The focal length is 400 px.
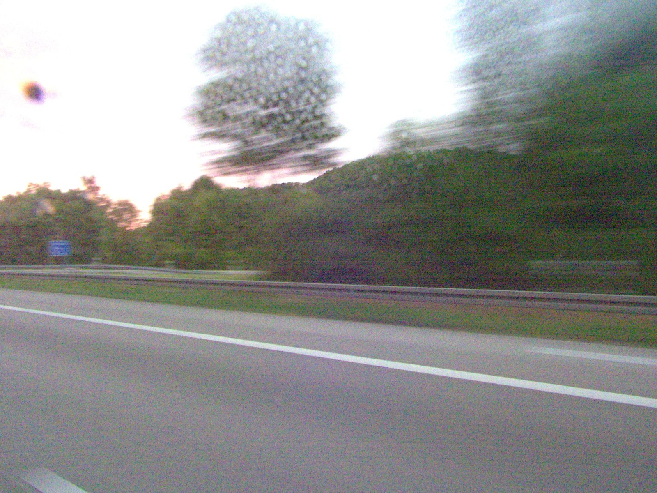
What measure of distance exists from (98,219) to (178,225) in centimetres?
1526

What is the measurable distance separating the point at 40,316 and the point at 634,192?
54.4 feet

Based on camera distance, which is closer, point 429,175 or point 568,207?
point 568,207

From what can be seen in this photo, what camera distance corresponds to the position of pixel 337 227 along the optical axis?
615 inches

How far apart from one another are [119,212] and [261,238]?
1666 inches

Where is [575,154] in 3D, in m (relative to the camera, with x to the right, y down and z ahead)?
(6.71, -2.40, 10.82)

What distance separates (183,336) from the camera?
7716mm

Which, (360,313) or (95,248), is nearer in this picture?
(360,313)

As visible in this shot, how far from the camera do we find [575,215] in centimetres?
1113

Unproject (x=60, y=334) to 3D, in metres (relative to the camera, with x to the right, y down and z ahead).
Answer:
(-5.27, 1.66, 8.05)

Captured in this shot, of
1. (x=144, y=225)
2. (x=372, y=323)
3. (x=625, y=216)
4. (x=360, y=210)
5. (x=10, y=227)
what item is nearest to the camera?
(x=372, y=323)

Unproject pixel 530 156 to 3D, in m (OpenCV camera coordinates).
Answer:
(6.14, -2.62, 12.16)

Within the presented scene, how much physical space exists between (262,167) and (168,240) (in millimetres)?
34793

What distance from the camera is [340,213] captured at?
50.8 feet

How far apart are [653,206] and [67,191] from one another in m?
65.8

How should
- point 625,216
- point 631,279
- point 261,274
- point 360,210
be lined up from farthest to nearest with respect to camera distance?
point 261,274 > point 360,210 > point 625,216 > point 631,279

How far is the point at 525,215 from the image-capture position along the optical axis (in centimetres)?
1152

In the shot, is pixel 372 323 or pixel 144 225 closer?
pixel 372 323

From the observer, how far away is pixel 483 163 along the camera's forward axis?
39.7 feet

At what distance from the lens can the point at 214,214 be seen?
53294 millimetres

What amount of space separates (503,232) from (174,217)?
47.6 m

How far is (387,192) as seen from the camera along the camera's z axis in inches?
544

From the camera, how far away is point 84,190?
65.7 metres
